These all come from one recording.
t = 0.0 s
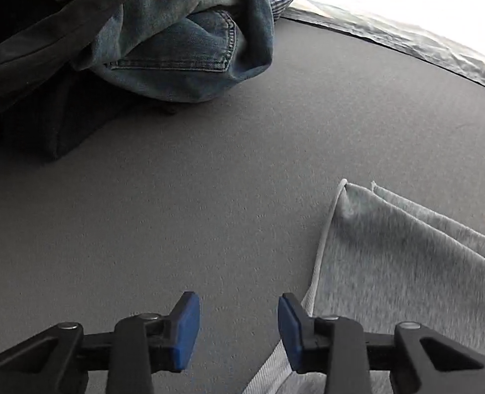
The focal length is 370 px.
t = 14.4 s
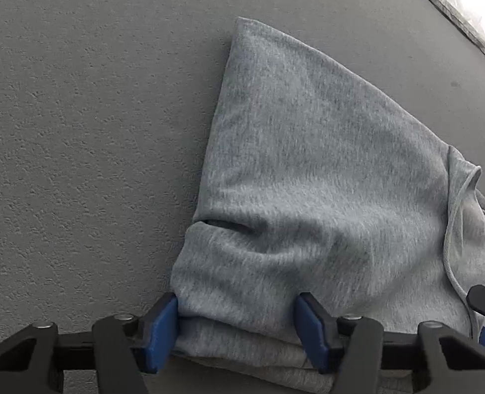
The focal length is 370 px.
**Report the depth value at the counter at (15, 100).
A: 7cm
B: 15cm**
B

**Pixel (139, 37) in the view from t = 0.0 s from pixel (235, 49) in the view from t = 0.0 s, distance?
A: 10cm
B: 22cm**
A

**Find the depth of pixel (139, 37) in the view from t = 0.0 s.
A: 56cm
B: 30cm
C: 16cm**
B

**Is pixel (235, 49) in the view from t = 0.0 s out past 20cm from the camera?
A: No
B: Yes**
B

